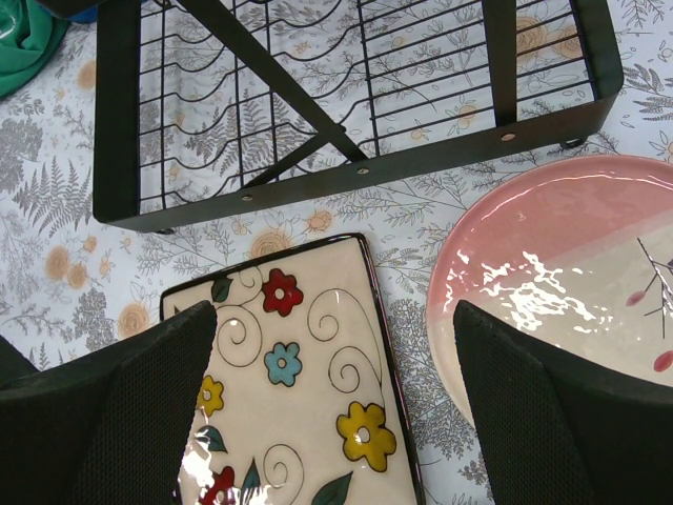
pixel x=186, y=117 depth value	16.9 inches
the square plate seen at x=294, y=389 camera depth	13.0 inches
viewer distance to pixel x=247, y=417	13.5 inches
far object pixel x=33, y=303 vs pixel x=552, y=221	Pixel x=33, y=303
